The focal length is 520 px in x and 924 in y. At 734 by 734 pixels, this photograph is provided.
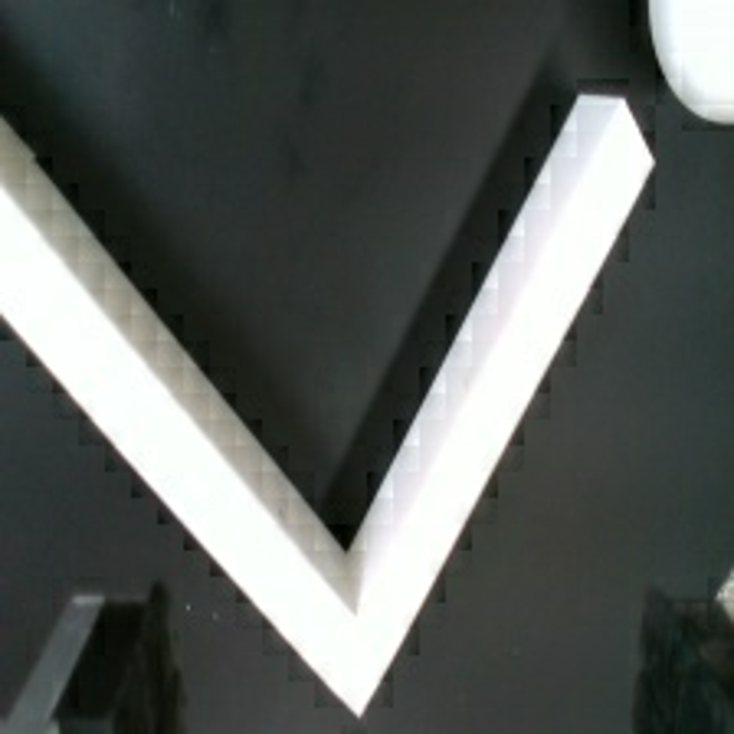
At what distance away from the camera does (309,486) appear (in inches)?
8.92

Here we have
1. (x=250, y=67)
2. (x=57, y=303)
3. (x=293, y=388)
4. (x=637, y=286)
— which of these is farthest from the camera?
(x=637, y=286)

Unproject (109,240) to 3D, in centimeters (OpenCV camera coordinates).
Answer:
(-9.9, -2.6, 19.7)

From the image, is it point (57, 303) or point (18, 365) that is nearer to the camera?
point (57, 303)

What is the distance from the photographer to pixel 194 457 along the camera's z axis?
184mm

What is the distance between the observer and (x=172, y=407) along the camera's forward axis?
0.180 meters

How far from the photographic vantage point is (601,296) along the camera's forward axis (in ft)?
0.782

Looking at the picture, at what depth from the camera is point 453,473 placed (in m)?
0.203

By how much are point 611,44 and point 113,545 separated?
0.787ft

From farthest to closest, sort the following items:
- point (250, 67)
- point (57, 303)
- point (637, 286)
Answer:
1. point (637, 286)
2. point (250, 67)
3. point (57, 303)

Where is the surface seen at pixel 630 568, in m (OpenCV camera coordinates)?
(0.132, 0.060, 0.266)

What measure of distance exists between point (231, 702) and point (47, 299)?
0.128 meters

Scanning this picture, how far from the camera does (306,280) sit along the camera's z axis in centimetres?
21.3

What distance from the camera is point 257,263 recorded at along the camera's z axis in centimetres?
20.8

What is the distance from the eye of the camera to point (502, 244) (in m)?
0.225

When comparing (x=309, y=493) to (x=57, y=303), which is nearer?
(x=57, y=303)

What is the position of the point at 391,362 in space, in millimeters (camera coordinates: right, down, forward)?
(8, 0, 225)

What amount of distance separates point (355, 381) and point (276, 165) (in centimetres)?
6.0

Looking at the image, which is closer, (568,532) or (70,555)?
(70,555)

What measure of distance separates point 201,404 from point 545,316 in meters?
0.132

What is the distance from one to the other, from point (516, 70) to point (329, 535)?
0.448ft

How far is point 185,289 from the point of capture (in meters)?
0.205

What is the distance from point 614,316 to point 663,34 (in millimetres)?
74
